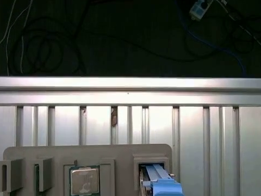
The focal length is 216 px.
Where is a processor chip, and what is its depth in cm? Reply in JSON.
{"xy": [84, 182], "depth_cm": 25.4}
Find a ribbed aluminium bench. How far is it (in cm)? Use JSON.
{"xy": [248, 159], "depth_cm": 28.3}
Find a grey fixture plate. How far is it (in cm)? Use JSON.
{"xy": [85, 153], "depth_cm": 26.4}
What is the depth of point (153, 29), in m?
1.137
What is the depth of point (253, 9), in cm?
116.2
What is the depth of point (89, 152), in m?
0.264
